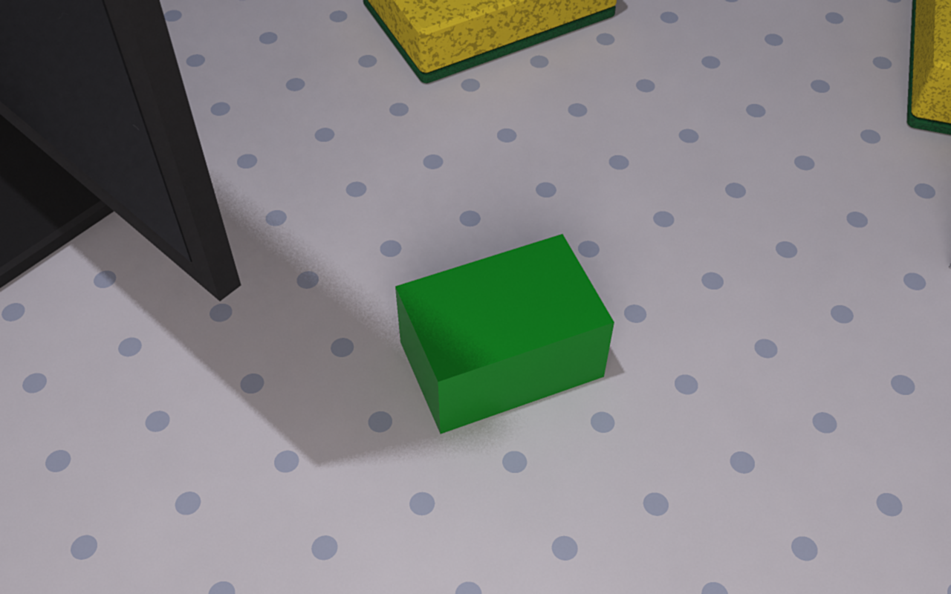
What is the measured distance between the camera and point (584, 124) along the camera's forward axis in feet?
1.653

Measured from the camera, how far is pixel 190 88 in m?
0.517

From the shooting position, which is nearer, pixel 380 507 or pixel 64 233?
pixel 380 507

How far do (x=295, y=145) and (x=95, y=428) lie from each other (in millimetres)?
161

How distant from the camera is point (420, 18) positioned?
0.498m

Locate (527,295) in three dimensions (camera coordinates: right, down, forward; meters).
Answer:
(0.019, -0.001, 0.398)

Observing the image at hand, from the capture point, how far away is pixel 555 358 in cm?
39.4

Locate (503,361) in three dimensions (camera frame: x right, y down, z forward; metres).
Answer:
(0.010, 0.023, 0.382)

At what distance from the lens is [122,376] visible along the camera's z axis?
1.379ft

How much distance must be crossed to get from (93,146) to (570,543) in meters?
0.207

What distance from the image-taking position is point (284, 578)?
0.372 metres

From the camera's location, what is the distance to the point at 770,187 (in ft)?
1.577

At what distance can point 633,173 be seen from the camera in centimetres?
48.5

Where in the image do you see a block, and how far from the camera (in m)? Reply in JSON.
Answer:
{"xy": [503, 332], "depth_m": 0.388}

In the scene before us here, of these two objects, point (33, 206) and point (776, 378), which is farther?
point (33, 206)

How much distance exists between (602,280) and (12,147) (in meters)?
0.269

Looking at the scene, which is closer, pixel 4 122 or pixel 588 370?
pixel 588 370

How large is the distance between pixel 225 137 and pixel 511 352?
197mm
